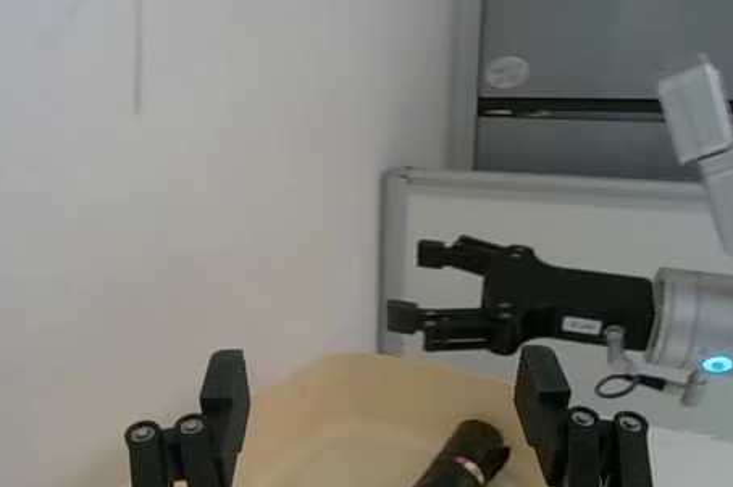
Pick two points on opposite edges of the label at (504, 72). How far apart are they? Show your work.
True size ≈ 7.1 cm
Edge pixels: (485, 72), (528, 72)
Apparent size = 528 − 485 = 43 px
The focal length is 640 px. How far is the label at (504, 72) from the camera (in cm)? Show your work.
Distance from the camera = focal length × true size ÷ apparent size = 640 × 7.1 ÷ 43 = 105.7 cm
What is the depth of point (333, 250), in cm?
76.5
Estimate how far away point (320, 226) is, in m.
0.727
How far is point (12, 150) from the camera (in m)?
0.375
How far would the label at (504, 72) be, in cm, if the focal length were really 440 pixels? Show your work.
Distance from the camera = focal length × true size ÷ apparent size = 440 × 7.1 ÷ 43 = 72.7 cm
